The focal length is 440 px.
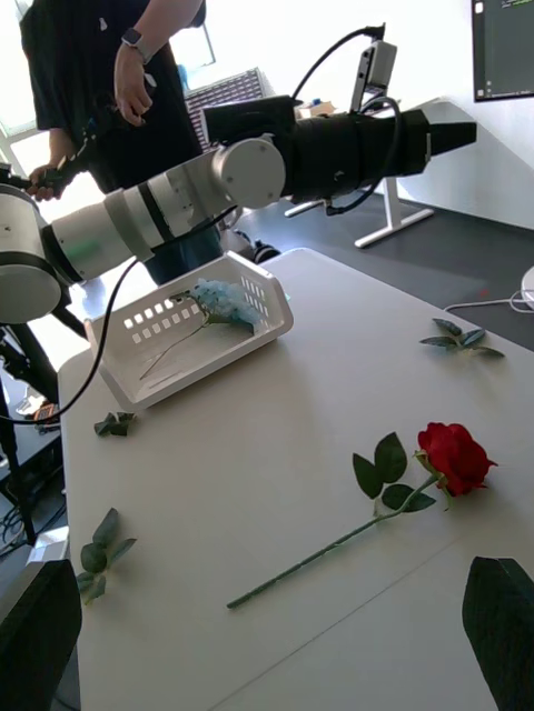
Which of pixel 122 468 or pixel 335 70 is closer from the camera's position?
pixel 122 468

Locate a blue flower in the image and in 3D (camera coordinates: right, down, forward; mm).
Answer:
(228,300), at (-69, -120, 928)

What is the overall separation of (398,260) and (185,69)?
3175 mm

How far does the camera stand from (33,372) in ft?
3.795

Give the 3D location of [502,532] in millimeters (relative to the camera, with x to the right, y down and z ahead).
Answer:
(257, 188, 462)

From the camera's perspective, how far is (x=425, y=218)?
2.944 metres

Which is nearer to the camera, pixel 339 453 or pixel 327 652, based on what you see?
pixel 327 652

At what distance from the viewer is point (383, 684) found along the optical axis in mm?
387

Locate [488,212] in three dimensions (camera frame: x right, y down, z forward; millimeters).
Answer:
(1351, -860, 2577)

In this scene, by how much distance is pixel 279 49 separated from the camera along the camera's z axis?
3.640m

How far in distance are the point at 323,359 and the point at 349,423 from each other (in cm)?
17.3

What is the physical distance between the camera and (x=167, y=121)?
4.303 ft

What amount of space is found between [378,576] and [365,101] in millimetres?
515

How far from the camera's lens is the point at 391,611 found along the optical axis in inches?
17.02

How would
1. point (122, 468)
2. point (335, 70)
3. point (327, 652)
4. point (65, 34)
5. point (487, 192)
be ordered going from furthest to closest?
point (335, 70) → point (487, 192) → point (65, 34) → point (122, 468) → point (327, 652)

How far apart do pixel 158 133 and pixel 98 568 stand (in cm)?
121.5

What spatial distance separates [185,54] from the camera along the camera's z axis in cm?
416.0

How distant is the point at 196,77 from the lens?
4.249 m
